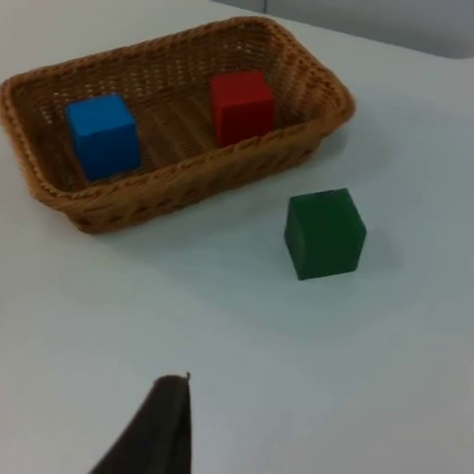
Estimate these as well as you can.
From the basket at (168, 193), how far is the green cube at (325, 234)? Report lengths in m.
0.138 metres.
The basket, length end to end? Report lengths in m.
0.287 metres.
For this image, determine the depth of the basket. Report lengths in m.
0.503 metres.
